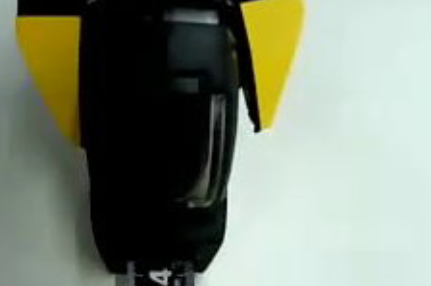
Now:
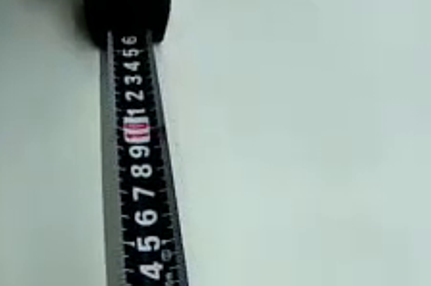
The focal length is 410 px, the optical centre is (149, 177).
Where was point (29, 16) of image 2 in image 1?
[27, 175]
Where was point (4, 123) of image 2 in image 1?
out of view
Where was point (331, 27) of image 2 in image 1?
[423, 212]
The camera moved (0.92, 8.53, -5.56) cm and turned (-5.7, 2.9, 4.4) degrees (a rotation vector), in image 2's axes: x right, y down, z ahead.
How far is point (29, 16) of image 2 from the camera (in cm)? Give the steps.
Match in image 1: (27, 175)
Lens distortion: too large to triangulate
Depth by eye: about 22.9 cm
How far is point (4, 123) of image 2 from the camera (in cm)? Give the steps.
Match in image 1: out of view, so can't triangulate
Depth by eye: about 18.4 cm
